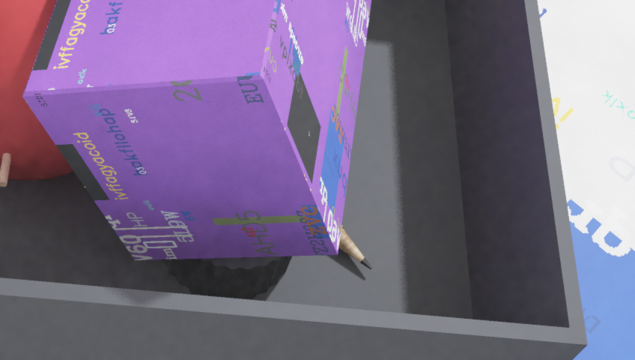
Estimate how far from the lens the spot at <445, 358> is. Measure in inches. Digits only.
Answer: 12.2
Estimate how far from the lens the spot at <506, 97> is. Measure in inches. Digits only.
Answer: 14.7
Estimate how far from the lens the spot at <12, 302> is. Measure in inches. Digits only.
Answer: 11.0
